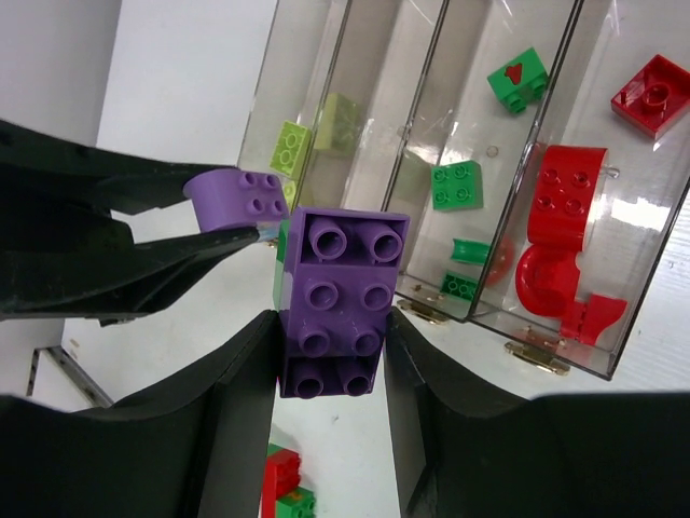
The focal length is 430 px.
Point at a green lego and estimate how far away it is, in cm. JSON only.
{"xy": [519, 83], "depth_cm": 26.8}
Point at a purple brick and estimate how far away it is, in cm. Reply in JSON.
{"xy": [231, 199], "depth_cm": 22.8}
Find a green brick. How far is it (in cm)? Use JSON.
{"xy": [456, 182], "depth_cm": 30.4}
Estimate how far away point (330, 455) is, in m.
0.389
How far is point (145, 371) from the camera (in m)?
0.564
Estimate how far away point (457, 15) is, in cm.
28.2
